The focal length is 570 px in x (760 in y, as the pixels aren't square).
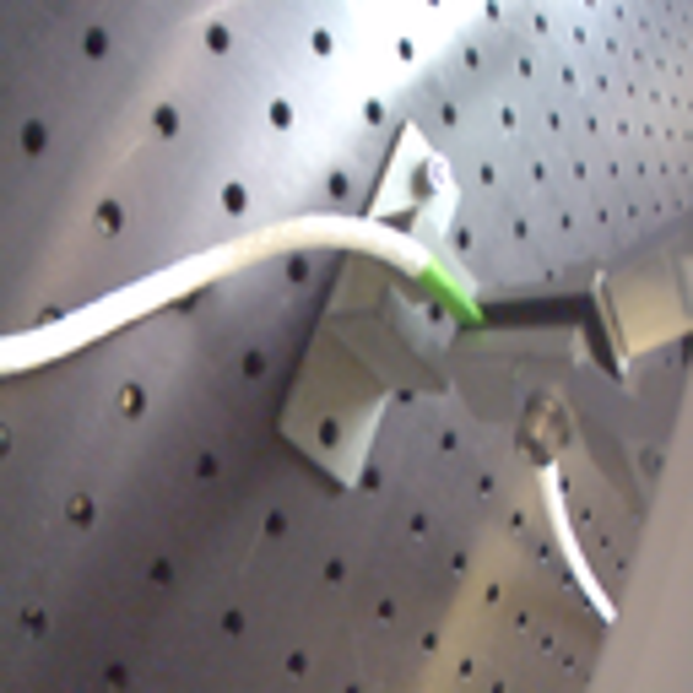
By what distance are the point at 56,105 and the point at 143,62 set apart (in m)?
0.03

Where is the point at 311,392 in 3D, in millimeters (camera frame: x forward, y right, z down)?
(162, -11, 9)

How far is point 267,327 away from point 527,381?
2.94 inches

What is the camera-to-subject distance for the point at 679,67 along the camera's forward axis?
33.5cm

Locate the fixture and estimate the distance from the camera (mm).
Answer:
[376, 338], 155 mm

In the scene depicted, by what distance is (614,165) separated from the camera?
27.2cm

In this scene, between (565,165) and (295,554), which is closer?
(295,554)

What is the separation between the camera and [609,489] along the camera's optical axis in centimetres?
26.7

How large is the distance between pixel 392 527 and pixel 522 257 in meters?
0.10

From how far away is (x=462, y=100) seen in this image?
7.96 inches

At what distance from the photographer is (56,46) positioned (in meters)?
0.12

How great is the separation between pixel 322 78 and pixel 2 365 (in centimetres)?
11.0

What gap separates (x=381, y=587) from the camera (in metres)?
0.18

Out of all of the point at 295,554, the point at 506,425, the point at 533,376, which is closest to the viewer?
the point at 533,376

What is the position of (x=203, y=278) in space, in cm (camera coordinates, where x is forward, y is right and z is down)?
(13.8, -3.7, -1.3)

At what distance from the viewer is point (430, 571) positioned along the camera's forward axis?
0.638 feet

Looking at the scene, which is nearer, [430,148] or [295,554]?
[295,554]

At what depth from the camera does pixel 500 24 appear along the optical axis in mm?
216

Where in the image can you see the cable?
(165,295)
